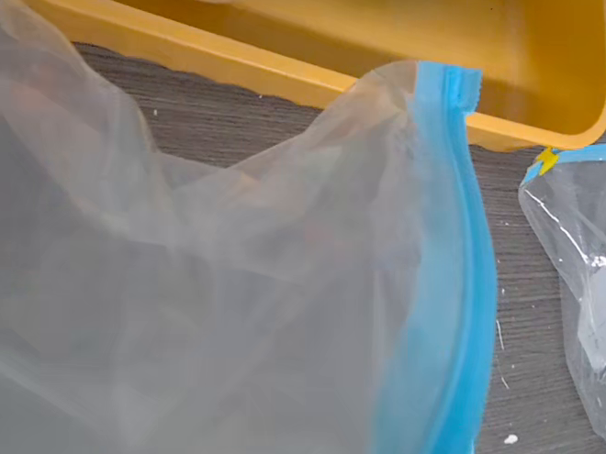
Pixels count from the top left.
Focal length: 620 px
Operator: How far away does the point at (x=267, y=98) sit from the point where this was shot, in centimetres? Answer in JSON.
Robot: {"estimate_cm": 33.5}
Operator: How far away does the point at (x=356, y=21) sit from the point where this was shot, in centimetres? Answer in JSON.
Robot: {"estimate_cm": 36.0}
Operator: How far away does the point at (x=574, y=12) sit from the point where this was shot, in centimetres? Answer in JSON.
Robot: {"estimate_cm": 38.0}
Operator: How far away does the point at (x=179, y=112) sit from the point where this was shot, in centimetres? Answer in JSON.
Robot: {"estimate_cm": 31.4}
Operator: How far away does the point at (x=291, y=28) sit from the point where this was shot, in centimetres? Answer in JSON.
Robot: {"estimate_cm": 34.2}
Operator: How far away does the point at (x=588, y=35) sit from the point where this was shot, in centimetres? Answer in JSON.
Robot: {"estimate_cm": 37.0}
